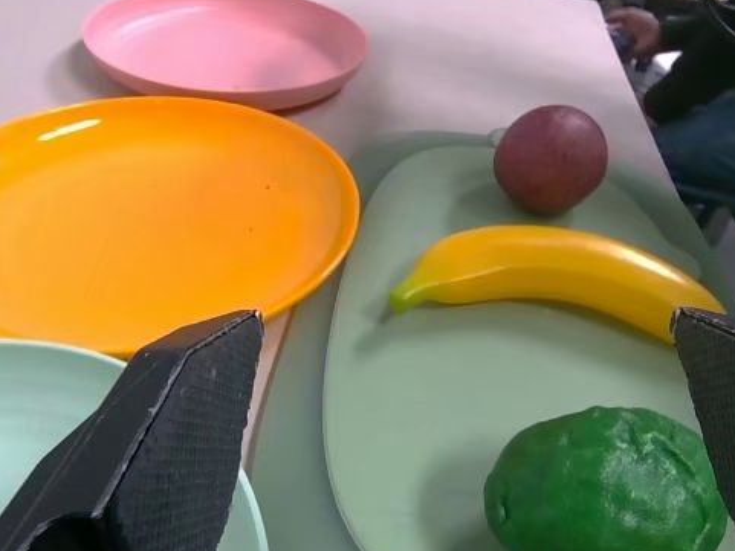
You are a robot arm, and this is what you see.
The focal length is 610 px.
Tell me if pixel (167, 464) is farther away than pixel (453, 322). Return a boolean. false
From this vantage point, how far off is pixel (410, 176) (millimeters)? Depth: 350mm.
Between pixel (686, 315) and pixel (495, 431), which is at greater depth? Pixel (495, 431), it's more distant.
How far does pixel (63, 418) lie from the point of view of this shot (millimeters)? Roughly 207mm.
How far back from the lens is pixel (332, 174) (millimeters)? I'd say 322mm.
